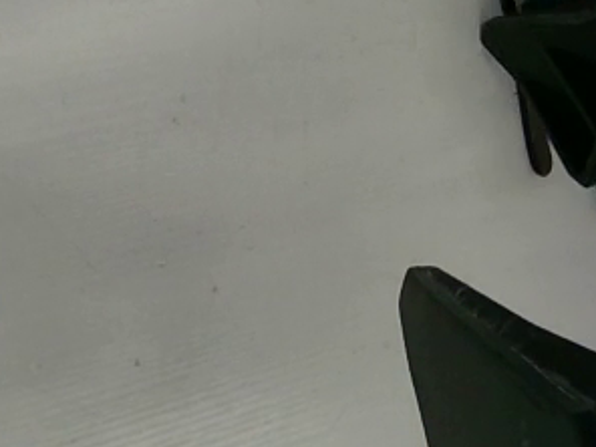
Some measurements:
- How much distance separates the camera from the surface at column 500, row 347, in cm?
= 10.5
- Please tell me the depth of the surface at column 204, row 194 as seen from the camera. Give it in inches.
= 11.0
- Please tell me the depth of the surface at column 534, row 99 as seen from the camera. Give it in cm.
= 31.1
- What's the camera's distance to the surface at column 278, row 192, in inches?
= 11.7
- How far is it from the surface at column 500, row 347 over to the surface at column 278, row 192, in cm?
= 19.6
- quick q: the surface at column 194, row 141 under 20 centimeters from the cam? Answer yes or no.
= no
